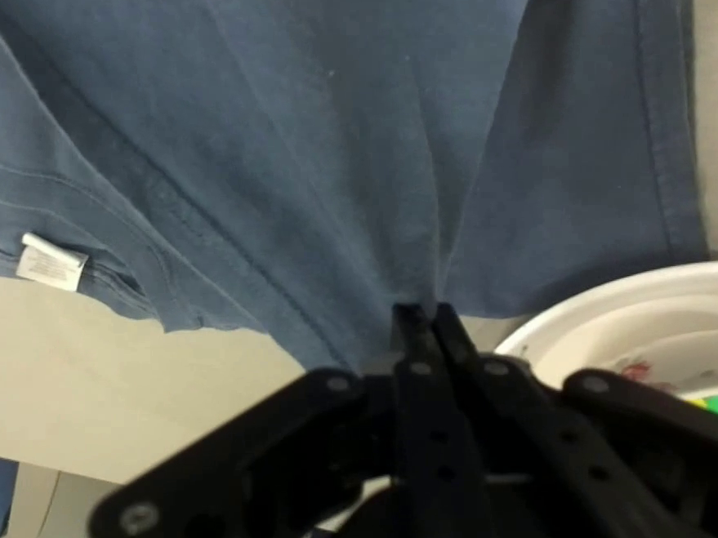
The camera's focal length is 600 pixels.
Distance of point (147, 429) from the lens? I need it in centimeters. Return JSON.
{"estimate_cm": 45}
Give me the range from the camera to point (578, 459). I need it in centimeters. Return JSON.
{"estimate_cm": 9}
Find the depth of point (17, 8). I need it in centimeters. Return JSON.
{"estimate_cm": 25}
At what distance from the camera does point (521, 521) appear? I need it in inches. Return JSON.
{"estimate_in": 4}
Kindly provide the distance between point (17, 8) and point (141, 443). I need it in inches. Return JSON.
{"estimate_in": 13}
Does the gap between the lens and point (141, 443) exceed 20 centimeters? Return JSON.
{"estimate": true}
